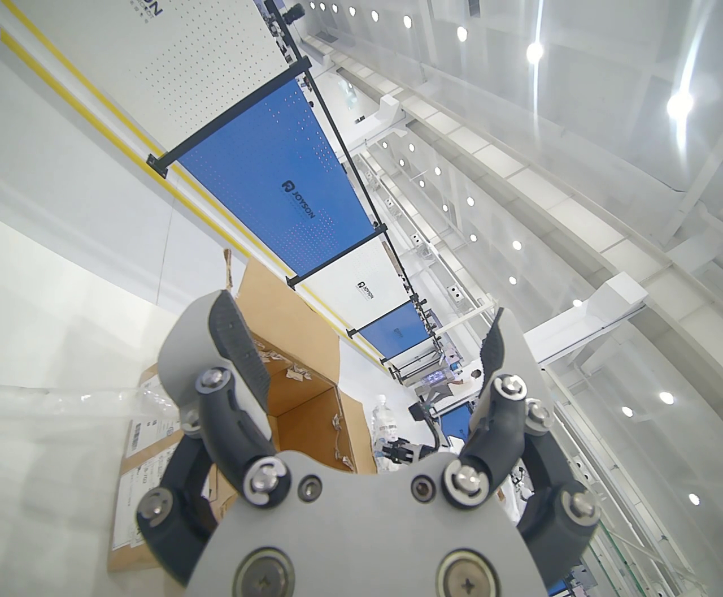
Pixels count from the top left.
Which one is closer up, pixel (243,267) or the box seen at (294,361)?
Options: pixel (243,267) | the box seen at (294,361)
the box seen at (294,361)
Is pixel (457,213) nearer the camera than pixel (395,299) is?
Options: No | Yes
No
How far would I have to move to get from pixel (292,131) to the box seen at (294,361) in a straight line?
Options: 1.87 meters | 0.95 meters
1.87 meters
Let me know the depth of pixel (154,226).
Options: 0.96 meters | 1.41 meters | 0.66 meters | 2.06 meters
1.41 meters
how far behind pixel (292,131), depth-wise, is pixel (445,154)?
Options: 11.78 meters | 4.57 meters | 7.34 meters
7.34 meters
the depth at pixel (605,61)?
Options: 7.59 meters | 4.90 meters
4.90 meters
